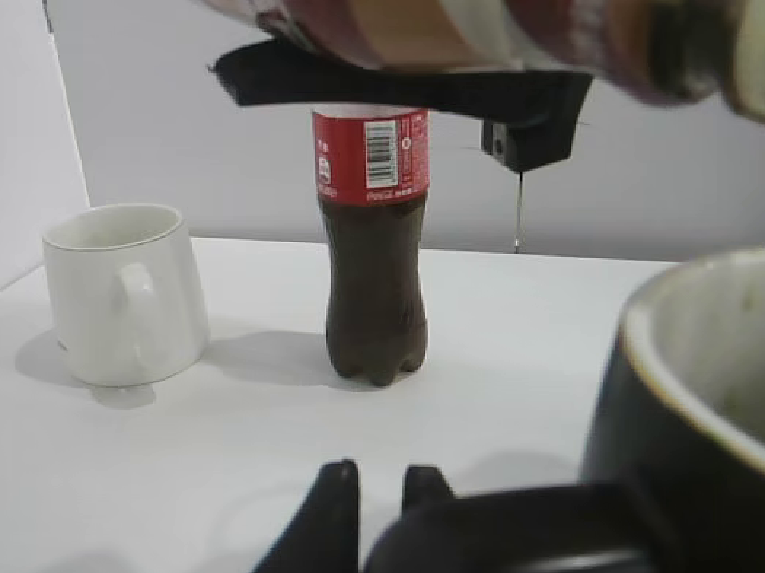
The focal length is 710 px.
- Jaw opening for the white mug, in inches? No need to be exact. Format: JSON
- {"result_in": 3}
